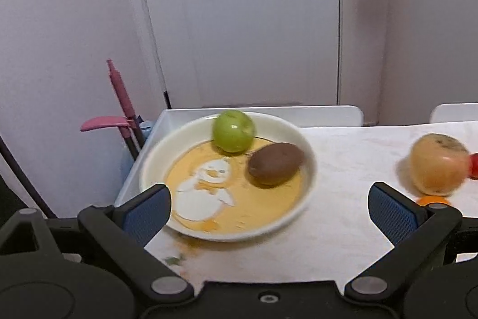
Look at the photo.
- Relative to the green apple at (232, 131), is the cream bowl at (302, 201) up or down in the image?
a. down b. up
- a. down
- Is the brown kiwi more than 1 inch wide?
a. No b. Yes
- b. Yes
- Going by the photo, to move the large tan apple at (438, 164) to where the green apple at (232, 131) is, would you go right or left?
a. left b. right
- a. left
- To reach the cream bowl at (302, 201), does the large tan apple at (438, 164) need to go left or right, judging by the image?
a. right b. left
- b. left
- Is the green apple at (232, 131) too wide for fingers limited to a 2.9 inches opening?
a. No b. Yes
- a. No
- camera frame: the location of the brown kiwi at (275, 163) relative to the green apple at (232, 131), as left/right, up/down, forward/back distances?
a. left: 2.0 inches, then up: 1.2 inches, then back: 1.6 inches b. right: 2.0 inches, then up: 1.2 inches, then back: 1.6 inches c. right: 2.0 inches, then down: 1.2 inches, then back: 1.6 inches d. left: 2.0 inches, then down: 1.2 inches, then back: 1.6 inches
- c. right: 2.0 inches, then down: 1.2 inches, then back: 1.6 inches
